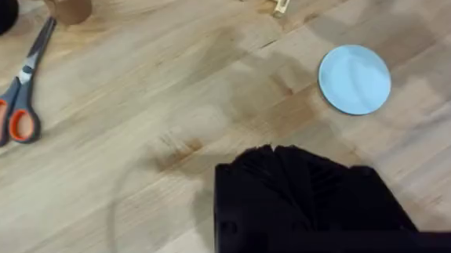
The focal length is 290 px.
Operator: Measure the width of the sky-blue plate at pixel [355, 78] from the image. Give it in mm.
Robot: 117 millimetres
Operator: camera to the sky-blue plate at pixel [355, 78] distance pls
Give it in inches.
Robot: 17.7 inches
